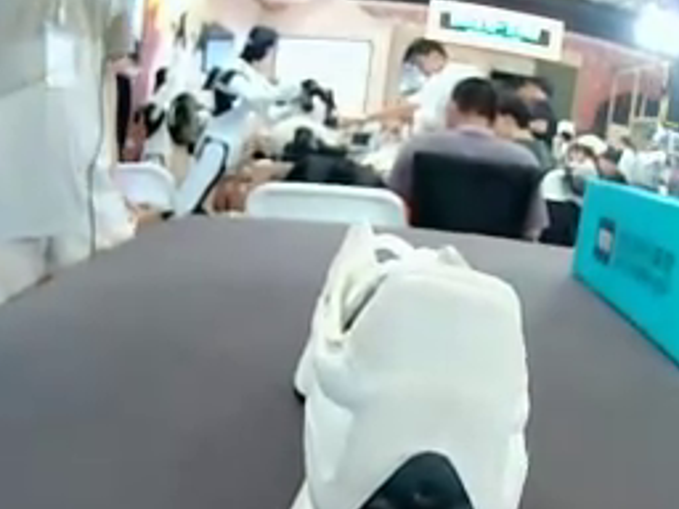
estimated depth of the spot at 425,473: 0.134 meters
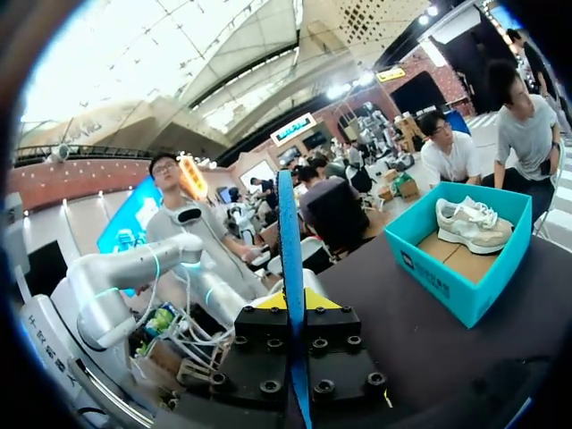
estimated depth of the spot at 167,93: 3.151 meters
